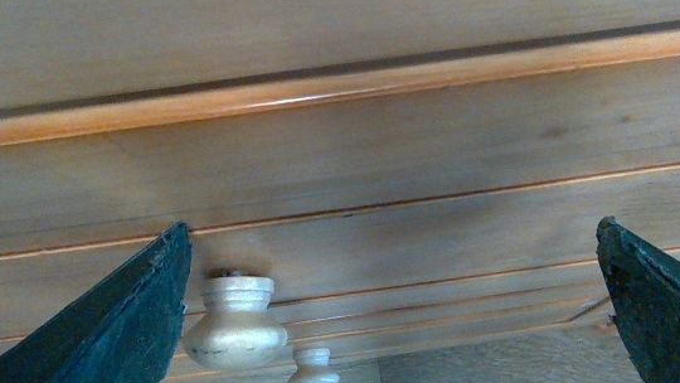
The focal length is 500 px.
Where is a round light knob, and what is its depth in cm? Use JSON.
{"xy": [237, 338], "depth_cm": 11.0}
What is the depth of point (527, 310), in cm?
23.2
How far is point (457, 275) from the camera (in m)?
0.15
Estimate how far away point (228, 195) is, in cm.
8.7
